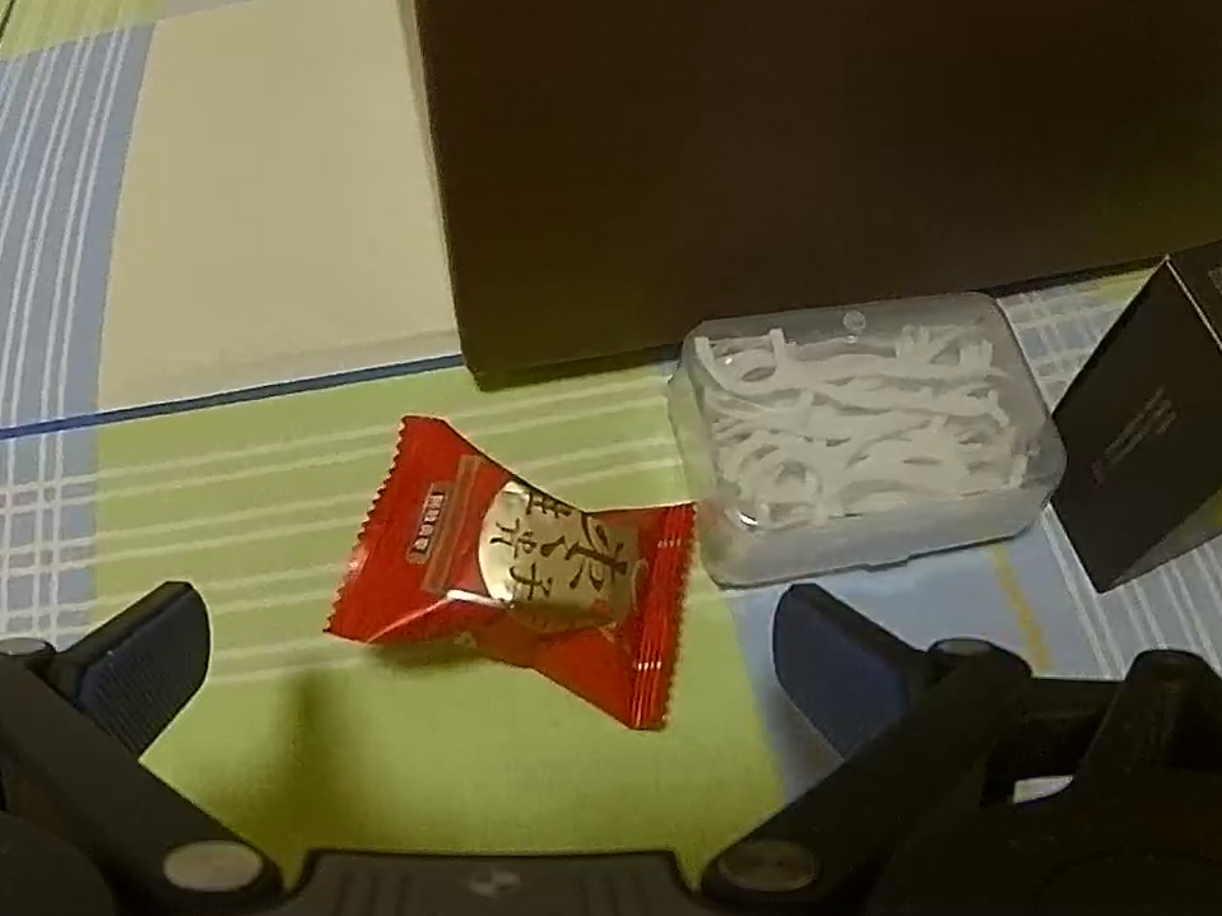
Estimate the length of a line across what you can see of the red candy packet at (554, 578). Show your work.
True size ≈ 6.9 cm
Edges: (366, 521), (679, 617)
Size in pixels = sqrt((679 - 366)^2 + (617 - 521)^2) = 327 px
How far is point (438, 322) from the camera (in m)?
0.248
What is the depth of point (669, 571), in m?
0.201
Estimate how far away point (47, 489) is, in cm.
22.4
